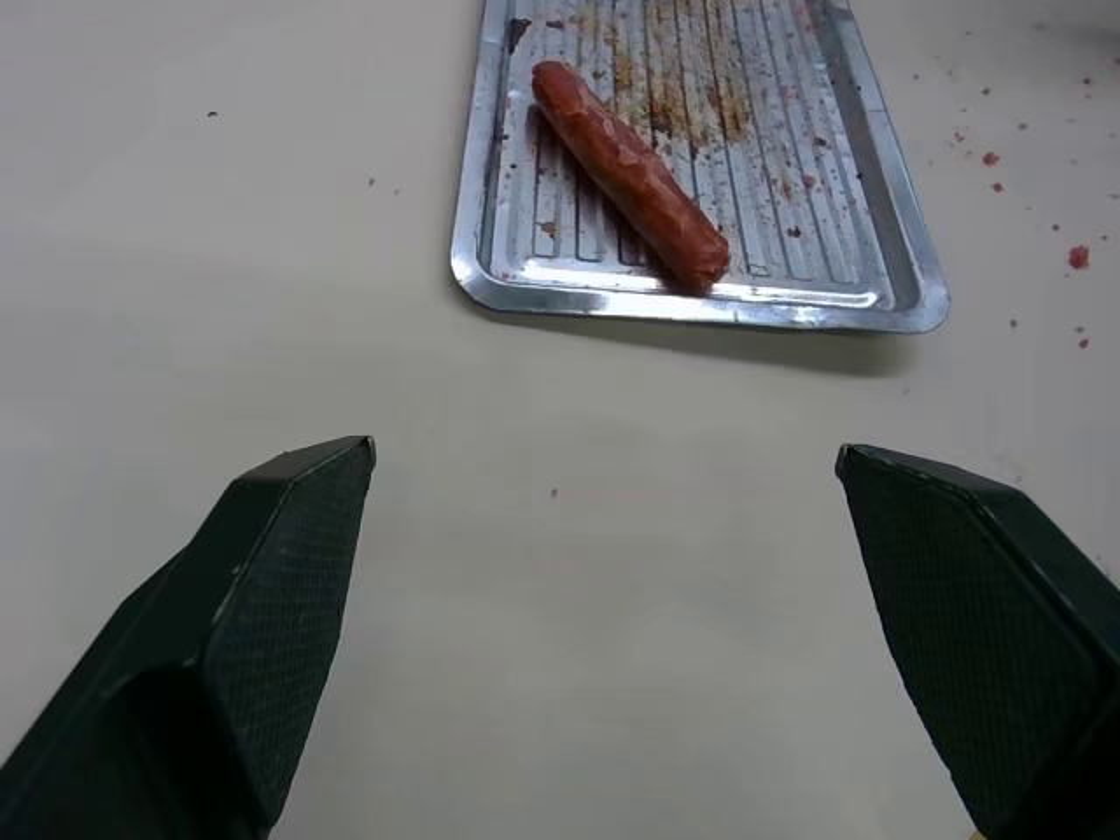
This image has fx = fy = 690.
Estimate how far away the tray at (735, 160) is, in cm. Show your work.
True span ~ 13.4 cm
Edges: (466, 150), (905, 167)
Span in pixels = sqrt((905 - 466)**2 + (167 - 150)**2) = 439 px
Depth = focal length * true span / span in pixels = 690 * 13.4 / 439 = 21.1 cm
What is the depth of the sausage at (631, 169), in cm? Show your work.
True span ~ 1.7 cm
Edges: (604, 191), (654, 152)
Span in pixels = sqrt((654 - 604)**2 + (191 - 152)**2) = 63 px
Depth = focal length * true span / span in pixels = 690 * 1.7 / 63 = 18.6 cm
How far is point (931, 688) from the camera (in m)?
0.077
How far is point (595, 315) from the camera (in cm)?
16.8
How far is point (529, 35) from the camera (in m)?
0.221
